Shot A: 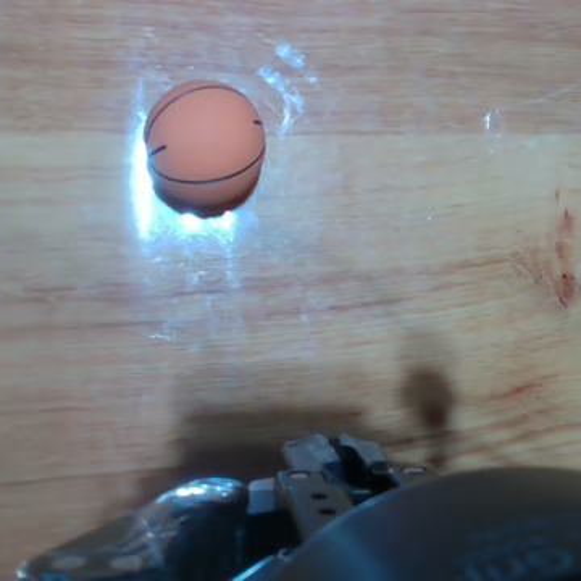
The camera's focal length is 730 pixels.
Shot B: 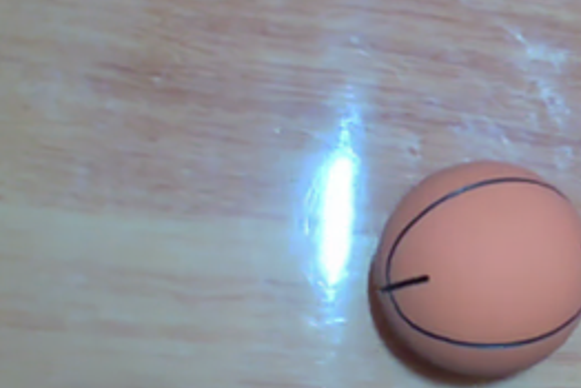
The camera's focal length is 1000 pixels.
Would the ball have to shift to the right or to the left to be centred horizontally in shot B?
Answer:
left
